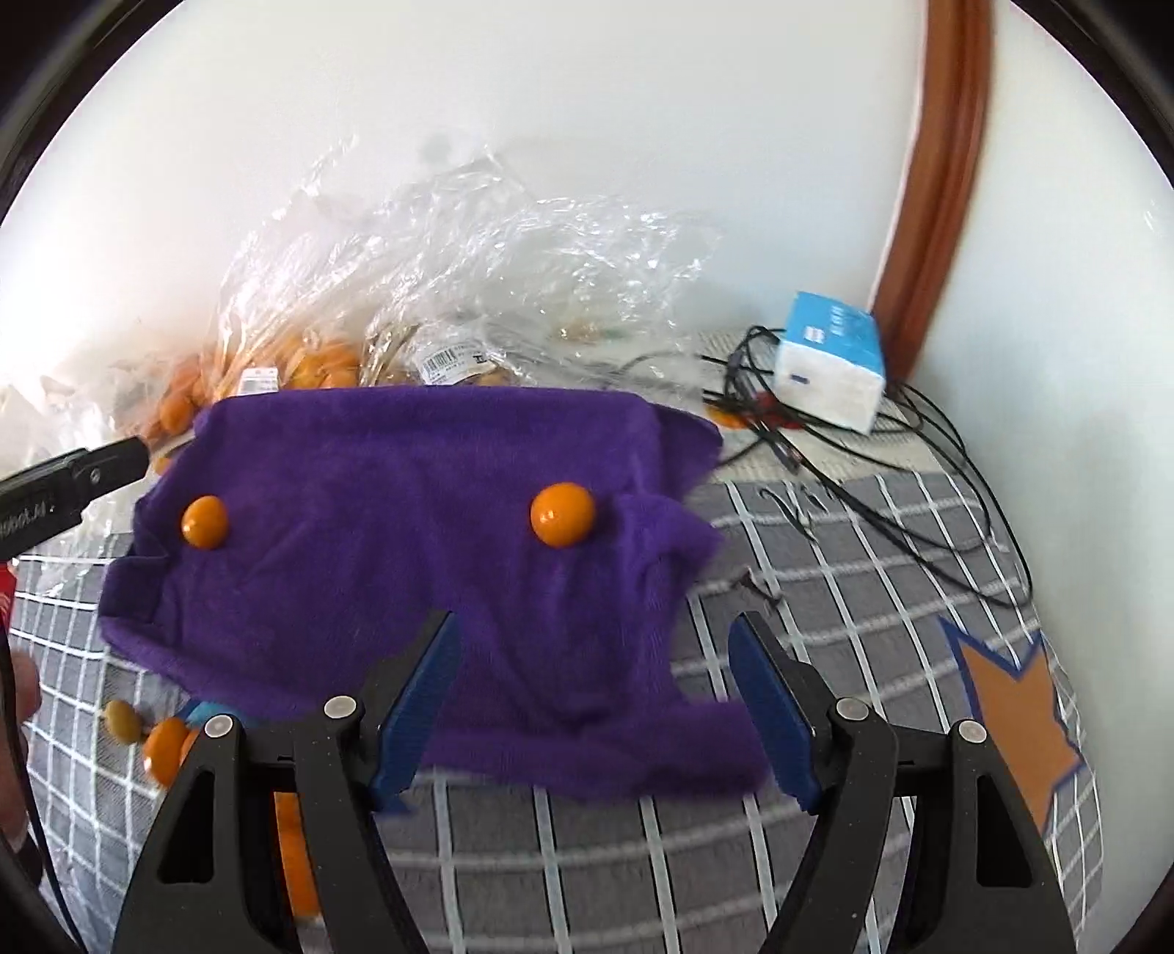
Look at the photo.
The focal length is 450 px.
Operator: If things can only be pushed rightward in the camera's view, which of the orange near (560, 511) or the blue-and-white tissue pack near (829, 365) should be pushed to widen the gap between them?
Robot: the blue-and-white tissue pack
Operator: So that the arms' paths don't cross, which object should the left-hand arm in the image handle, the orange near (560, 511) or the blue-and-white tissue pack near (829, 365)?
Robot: the orange
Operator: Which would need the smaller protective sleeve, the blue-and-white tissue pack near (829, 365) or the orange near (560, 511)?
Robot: the orange
